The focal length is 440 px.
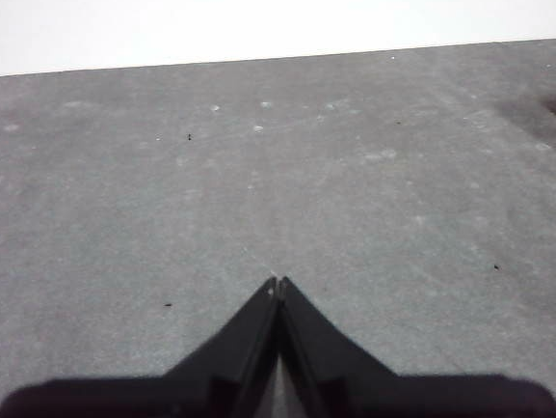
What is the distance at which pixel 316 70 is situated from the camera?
653mm

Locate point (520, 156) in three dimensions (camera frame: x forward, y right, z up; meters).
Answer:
(0.421, 0.233, 0.050)

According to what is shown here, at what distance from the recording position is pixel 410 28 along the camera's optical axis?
0.709m

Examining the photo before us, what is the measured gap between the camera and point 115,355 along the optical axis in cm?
24.7

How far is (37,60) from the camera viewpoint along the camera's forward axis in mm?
669

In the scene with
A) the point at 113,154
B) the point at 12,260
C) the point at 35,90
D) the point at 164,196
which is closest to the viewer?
the point at 12,260

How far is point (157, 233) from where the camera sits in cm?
33.8

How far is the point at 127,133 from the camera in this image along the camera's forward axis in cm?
48.9

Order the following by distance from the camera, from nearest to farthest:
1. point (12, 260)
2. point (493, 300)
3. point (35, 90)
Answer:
point (493, 300) < point (12, 260) < point (35, 90)

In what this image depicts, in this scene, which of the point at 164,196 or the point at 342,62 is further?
the point at 342,62

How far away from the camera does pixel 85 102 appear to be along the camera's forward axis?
576mm

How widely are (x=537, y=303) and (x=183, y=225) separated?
24.9cm

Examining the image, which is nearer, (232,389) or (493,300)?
(232,389)

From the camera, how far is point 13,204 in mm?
378

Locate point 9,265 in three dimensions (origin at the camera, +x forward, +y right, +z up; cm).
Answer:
(31.2, -19.0, -4.0)

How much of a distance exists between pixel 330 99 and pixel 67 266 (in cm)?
37.5

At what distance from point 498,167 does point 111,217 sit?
0.345 m

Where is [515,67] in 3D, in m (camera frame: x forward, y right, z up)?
(0.638, 0.345, 0.207)

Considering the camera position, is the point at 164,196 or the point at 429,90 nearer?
the point at 164,196

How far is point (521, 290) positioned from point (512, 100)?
0.341 meters

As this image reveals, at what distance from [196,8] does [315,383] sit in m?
0.679

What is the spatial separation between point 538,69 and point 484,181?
0.359 metres

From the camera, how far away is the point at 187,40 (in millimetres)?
679
